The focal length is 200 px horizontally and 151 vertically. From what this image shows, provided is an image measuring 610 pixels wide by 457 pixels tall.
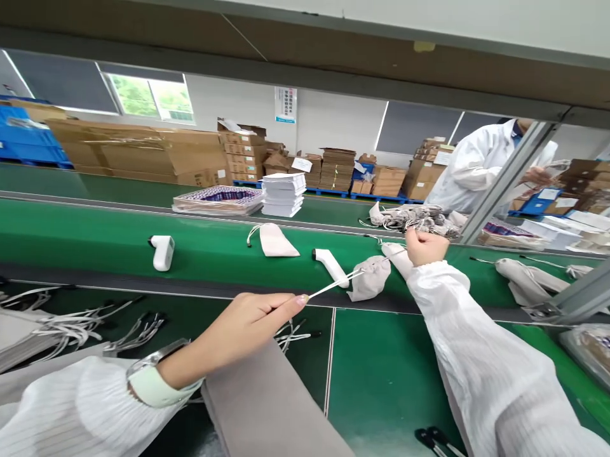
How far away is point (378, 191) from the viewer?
2597mm

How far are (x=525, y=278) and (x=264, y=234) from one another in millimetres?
644

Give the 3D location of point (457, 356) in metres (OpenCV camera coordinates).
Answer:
(0.180, 0.203, 0.204)

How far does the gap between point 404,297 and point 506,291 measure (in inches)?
11.86

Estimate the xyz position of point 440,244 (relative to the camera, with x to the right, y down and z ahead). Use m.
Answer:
(0.217, 0.033, 0.283)

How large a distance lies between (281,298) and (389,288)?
0.890ft

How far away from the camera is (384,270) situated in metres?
0.252

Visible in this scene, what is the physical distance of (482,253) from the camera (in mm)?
526

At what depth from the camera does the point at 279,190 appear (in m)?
0.658

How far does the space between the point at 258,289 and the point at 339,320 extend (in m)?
0.148

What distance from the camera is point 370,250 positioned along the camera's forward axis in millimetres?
549

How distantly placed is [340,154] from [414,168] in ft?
3.421

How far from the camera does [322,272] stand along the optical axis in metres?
0.445

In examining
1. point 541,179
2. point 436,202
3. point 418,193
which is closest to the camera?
point 541,179

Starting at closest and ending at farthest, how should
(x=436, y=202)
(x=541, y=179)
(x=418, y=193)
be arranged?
(x=541, y=179), (x=436, y=202), (x=418, y=193)

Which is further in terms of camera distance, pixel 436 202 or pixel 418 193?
pixel 418 193

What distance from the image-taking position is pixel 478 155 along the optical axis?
647 mm

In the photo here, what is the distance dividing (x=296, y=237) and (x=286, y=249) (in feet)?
0.554

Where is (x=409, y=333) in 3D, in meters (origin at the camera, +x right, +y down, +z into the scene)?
(0.162, 0.219, 0.281)

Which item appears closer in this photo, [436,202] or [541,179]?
[541,179]

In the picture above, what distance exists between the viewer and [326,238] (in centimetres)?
65.8

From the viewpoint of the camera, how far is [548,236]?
1.671ft
